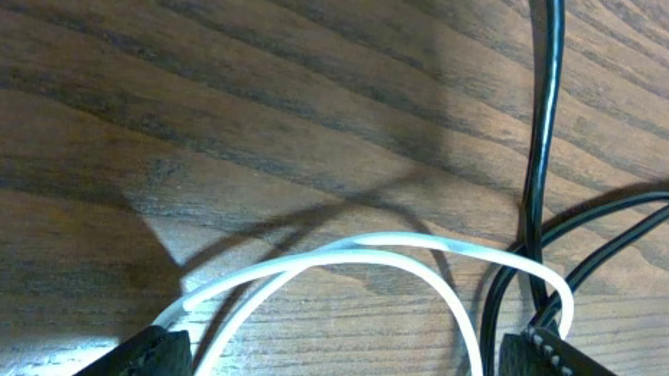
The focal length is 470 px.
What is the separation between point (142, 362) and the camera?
0.08m

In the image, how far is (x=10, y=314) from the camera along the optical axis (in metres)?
0.09

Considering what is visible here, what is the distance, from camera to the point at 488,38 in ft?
0.38

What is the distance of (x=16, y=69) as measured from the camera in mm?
78

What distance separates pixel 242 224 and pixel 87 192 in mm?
31

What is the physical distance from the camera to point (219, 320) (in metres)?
0.11

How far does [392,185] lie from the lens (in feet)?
0.39

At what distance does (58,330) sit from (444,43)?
10.4cm

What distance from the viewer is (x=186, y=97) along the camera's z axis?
0.09 meters

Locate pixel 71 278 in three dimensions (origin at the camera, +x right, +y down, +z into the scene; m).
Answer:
(-0.051, 0.018, 0.092)

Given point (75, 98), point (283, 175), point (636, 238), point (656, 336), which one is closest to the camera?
point (75, 98)

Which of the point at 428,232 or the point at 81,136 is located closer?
the point at 81,136

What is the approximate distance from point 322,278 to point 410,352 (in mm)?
43

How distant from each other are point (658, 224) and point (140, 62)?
0.18 meters

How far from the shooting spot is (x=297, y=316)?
0.384ft

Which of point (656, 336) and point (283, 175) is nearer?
point (283, 175)

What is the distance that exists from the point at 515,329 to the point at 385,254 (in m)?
0.07

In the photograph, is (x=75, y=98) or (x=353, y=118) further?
(x=353, y=118)

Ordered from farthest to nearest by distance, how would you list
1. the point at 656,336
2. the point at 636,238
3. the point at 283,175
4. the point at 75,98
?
the point at 656,336 → the point at 636,238 → the point at 283,175 → the point at 75,98

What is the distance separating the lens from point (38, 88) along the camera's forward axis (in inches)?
3.16

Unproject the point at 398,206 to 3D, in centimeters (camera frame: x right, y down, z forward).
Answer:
(1.7, 0.5, 12.0)

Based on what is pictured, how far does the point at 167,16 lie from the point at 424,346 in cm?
11.2

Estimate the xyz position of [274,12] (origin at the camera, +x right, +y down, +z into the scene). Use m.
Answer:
(-0.012, -0.035, 0.093)
